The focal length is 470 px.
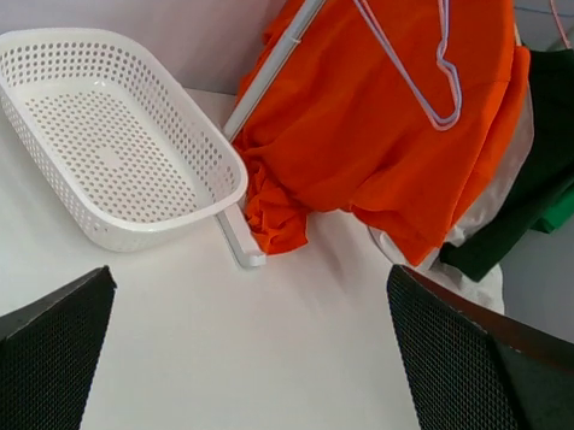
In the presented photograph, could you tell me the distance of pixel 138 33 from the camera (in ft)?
2.45

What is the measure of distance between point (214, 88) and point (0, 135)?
41.9cm

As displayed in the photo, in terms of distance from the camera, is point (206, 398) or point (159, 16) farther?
point (159, 16)

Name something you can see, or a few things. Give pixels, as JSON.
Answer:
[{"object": "lilac empty hanger", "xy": [444, 49]}]

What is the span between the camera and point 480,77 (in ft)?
1.68

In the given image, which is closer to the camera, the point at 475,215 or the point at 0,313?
the point at 0,313

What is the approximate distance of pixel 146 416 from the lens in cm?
46.1

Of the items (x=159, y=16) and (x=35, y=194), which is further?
(x=159, y=16)

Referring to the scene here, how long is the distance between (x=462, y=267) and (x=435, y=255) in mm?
59

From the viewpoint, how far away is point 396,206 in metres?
0.58

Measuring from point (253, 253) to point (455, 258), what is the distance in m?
0.35

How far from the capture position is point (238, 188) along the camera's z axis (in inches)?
24.18

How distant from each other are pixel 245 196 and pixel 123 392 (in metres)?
0.35

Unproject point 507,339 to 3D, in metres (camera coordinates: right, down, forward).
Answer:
(0.040, 0.023, 0.089)

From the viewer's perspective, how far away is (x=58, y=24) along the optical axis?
0.68 meters

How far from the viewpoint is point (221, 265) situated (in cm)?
62.8

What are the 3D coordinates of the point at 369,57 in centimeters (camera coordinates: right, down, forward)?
(10.7, -20.6, 62.2)

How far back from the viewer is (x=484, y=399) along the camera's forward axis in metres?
0.09
